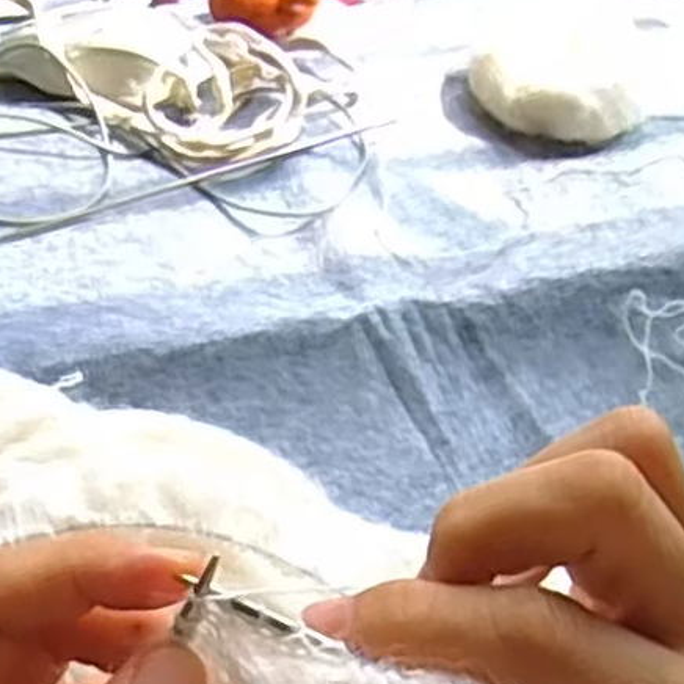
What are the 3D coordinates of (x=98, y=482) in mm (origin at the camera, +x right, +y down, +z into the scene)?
(-70, 40, 293)

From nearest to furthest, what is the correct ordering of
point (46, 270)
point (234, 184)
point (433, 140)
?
point (46, 270)
point (234, 184)
point (433, 140)

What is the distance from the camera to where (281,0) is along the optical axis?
624 millimetres

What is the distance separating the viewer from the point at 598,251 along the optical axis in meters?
0.506

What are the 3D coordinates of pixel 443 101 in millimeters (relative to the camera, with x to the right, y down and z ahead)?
(58, -139, 620)

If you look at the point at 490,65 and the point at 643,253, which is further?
the point at 490,65

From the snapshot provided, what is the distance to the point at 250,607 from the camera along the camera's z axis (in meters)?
0.181

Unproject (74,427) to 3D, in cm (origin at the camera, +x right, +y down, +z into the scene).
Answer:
(-8.7, 2.8, 33.5)

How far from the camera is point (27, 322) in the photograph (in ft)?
1.397

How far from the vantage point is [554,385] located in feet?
1.464

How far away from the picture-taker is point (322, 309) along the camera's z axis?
0.448m

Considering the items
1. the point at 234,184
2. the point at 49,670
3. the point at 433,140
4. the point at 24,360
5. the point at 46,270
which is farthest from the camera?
the point at 433,140

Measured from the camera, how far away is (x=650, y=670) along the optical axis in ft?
0.586

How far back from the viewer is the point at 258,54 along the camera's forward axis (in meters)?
0.594

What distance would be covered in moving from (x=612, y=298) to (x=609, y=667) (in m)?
0.311

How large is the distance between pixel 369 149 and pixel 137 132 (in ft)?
0.407

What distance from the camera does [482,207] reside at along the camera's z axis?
0.549 metres

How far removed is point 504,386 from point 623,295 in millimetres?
73

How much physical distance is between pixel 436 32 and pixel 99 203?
278 mm

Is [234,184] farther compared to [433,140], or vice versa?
[433,140]

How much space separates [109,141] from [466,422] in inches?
9.94

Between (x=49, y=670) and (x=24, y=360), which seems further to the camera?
(x=24, y=360)

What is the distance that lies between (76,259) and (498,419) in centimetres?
20.3
